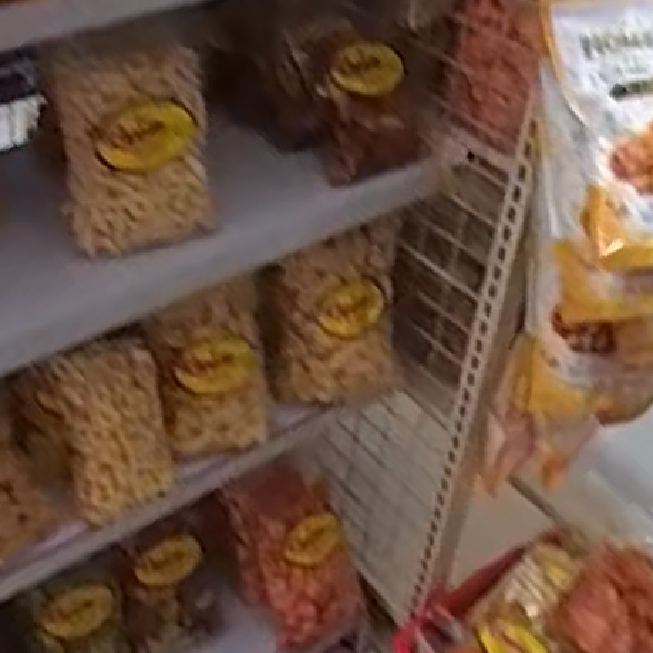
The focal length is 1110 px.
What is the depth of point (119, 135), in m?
0.974
